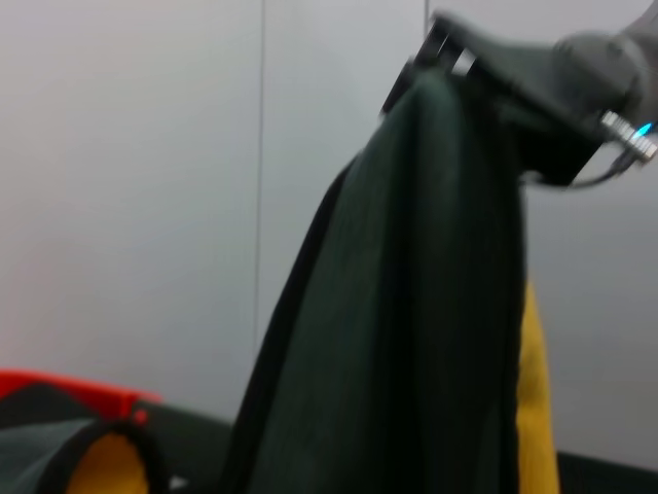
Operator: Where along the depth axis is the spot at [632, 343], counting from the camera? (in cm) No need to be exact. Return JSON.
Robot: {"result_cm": 83}
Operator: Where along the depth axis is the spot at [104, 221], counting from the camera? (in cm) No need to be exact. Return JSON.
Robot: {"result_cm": 47}
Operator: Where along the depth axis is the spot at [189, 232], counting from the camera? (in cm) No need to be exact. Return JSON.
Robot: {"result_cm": 53}
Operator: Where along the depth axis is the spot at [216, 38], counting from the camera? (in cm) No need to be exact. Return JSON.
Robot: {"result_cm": 55}
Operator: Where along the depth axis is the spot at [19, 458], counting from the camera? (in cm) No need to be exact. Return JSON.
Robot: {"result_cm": 20}
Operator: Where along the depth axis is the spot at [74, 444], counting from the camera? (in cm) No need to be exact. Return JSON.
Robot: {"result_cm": 20}
